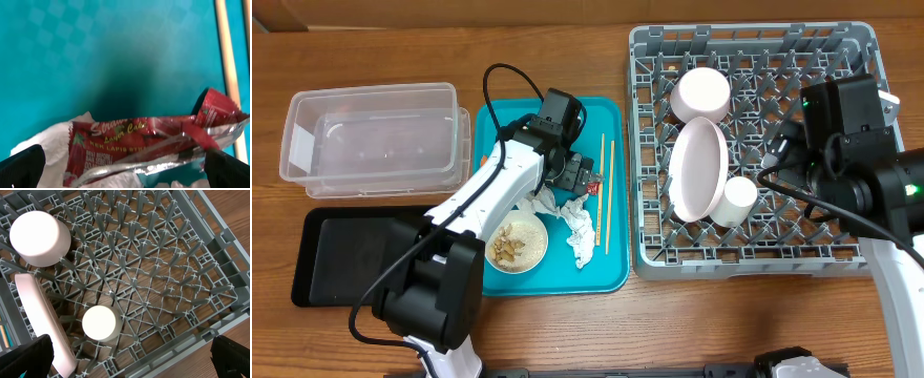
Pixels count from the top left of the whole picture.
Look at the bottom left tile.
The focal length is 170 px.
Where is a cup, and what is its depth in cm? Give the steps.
Location: (101, 323)
Opposite edges: (98, 341), (105, 306)
Span in pixels = sqrt((105 - 98)^2 + (341 - 306)^2) = 36 px
Actual span: about 6.0 cm
Depth = focal length * actual span / span in pixels = 170 * 6.0 / 36 = 28.3 cm
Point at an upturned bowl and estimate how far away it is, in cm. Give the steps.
Location: (40, 237)
Opposite edges: (21, 256), (58, 219)
Span in pixels = sqrt((58 - 21)^2 + (256 - 219)^2) = 52 px
Actual span: about 10.4 cm
Depth = focal length * actual span / span in pixels = 170 * 10.4 / 52 = 34.0 cm
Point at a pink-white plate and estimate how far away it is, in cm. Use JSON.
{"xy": [45, 321], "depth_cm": 21.4}
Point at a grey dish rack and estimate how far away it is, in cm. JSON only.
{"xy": [238, 294], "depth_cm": 38.9}
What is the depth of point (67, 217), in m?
0.430
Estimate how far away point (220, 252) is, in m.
0.380
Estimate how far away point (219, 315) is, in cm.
39.2
